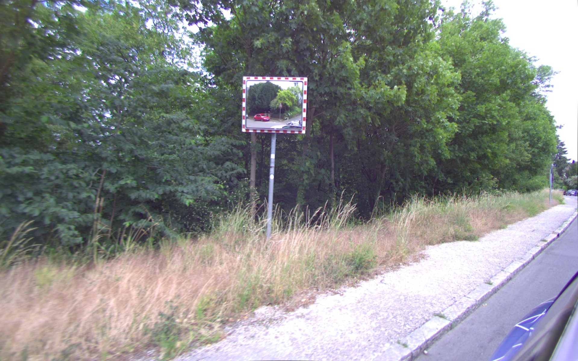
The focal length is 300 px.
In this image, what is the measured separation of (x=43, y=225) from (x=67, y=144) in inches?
98.5

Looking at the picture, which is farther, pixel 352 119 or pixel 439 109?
pixel 439 109

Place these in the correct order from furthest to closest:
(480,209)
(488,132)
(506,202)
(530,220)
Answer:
(488,132) > (506,202) > (530,220) > (480,209)

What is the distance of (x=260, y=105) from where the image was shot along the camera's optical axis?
5.24m

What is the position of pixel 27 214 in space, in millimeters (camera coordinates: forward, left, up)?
(4474, 3856, -538)

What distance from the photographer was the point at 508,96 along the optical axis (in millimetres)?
16395

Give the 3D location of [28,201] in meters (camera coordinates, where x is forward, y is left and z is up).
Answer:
(4.19, 3.61, -0.33)

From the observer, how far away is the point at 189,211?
8.16 metres

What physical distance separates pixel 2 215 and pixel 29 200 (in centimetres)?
42

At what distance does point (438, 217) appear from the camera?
26.5 feet

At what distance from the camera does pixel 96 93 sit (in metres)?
6.44

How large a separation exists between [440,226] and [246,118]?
216 inches

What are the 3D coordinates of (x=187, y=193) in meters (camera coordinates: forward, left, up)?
(5.55, 1.81, -0.29)

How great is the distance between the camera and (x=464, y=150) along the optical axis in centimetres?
1451

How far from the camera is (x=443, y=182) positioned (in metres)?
15.4

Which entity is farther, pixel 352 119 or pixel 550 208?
pixel 550 208

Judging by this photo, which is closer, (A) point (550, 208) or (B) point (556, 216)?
(B) point (556, 216)

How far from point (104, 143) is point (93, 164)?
0.39 m

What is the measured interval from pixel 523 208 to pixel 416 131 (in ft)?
21.2

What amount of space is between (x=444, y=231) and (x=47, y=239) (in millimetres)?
8640

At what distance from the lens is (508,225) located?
9.71 metres

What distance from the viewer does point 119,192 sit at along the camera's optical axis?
5.37 metres

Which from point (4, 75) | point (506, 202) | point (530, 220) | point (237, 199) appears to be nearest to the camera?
point (4, 75)
